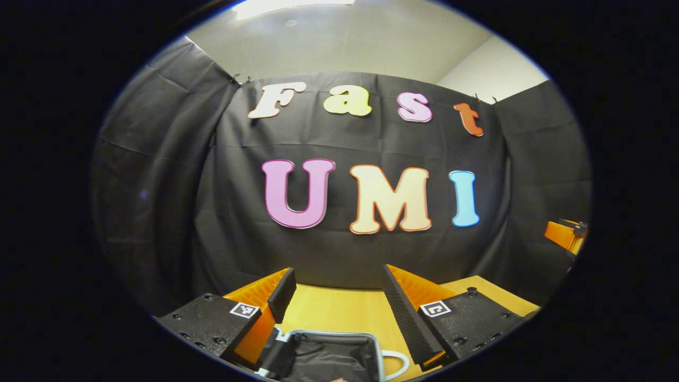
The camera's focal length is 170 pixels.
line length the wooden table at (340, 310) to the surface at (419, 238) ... 440 mm.
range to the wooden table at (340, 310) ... 463 mm.
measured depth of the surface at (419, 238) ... 612 mm.
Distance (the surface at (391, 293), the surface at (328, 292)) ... 623 mm.
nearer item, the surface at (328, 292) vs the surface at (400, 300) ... The surface at (400, 300).
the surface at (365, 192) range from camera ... 625 mm.
